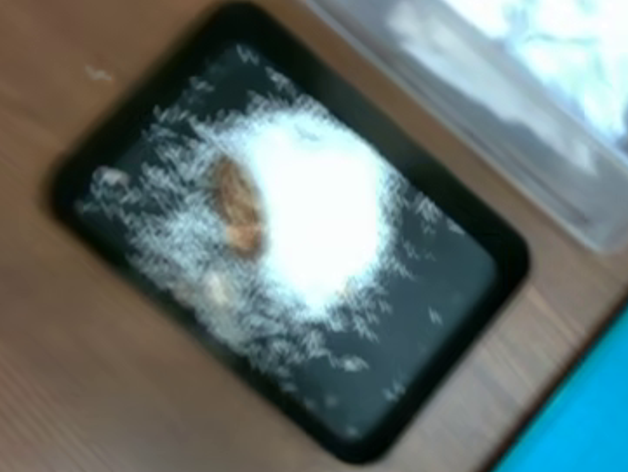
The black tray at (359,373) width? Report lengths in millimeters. 189 mm.
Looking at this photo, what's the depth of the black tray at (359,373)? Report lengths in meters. 0.383 m.
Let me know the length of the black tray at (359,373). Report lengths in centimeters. 27.9 cm.
